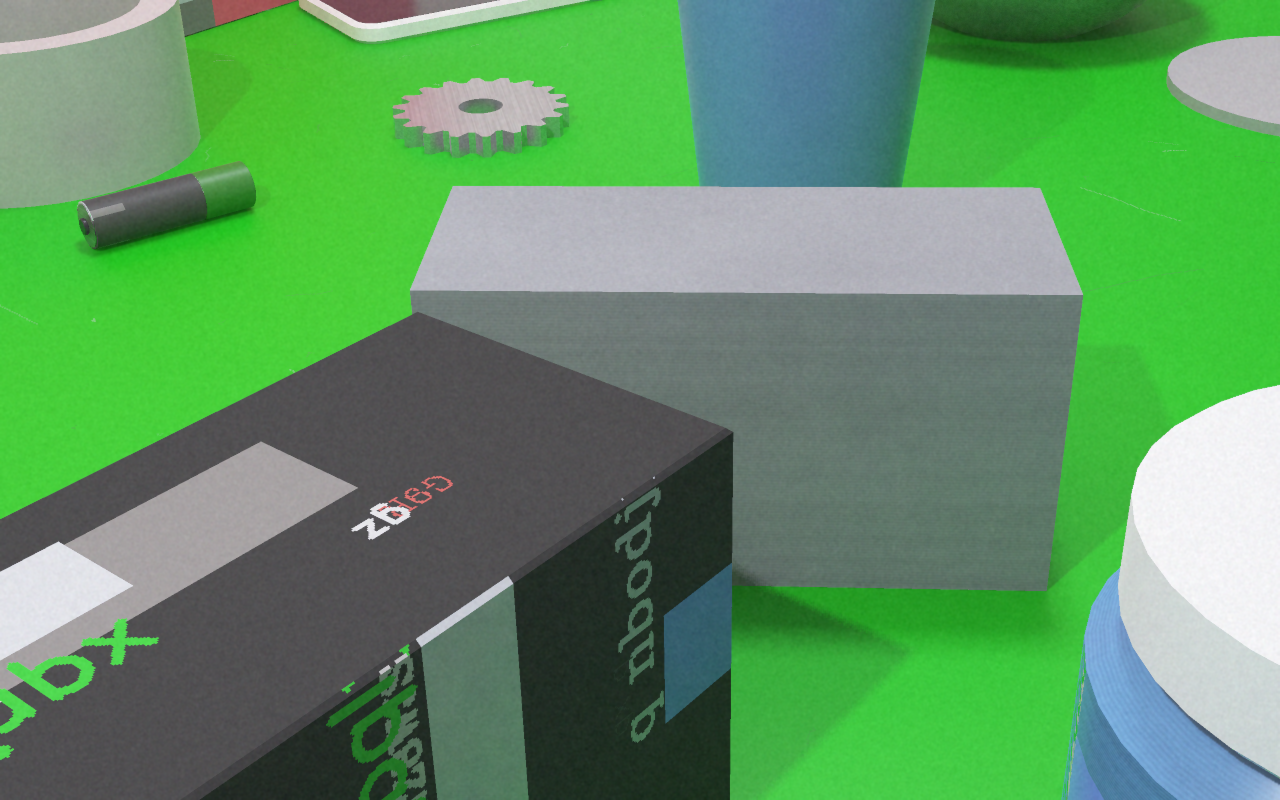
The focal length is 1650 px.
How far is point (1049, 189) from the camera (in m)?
0.502
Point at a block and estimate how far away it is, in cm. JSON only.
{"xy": [809, 354], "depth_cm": 30.1}
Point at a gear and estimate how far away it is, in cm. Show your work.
Location: (481, 117)
Edge pixels: (393, 118), (568, 118)
Size in pixels = 568 - 393 = 175 px
True size ≈ 5.8 cm
Depth = focal length · true size / size in pixels = 1650 · 5.8 / 175 = 54.7 cm
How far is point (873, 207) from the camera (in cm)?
32.8
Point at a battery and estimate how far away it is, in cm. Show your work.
Location: (166, 204)
Edge pixels: (80, 227), (253, 182)
Size in pixels = √((253 - 80)² + (227 - 182)²) = 179 px
True size ≈ 5.2 cm
Depth = focal length · true size / size in pixels = 1650 · 5.2 / 179 = 47.9 cm
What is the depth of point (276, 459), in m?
0.231
